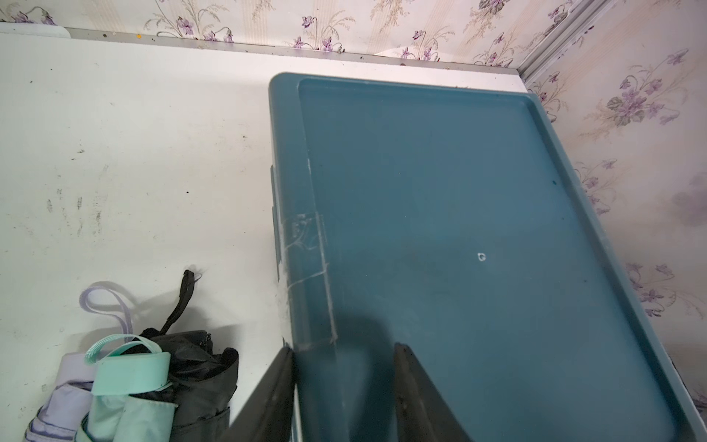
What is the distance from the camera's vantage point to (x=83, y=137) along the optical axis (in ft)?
1.00

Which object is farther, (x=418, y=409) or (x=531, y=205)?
(x=531, y=205)

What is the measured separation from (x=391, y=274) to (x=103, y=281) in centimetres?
32.1

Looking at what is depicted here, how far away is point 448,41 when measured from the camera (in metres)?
0.55

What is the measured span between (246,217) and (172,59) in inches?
10.56

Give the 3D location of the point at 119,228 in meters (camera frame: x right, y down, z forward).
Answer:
(-0.263, 0.011, 0.283)

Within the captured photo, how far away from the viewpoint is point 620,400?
0.13 meters

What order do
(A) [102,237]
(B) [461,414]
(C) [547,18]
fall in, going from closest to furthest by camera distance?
(B) [461,414] < (A) [102,237] < (C) [547,18]

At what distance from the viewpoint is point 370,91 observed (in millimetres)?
153

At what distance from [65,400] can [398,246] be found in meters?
0.30

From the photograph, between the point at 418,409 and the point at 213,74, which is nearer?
the point at 418,409

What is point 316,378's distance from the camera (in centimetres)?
8.3

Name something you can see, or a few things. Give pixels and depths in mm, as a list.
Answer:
- mint umbrella (126, 398): 187 mm
- black umbrella (199, 375): 215 mm
- lilac umbrella (61, 405): 203 mm

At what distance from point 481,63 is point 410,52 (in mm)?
215

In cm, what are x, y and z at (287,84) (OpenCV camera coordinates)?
(-3.3, -6.7, 13.2)

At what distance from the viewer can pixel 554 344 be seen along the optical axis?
0.415 feet

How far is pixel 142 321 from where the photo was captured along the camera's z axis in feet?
0.85

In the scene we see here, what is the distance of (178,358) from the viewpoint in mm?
218
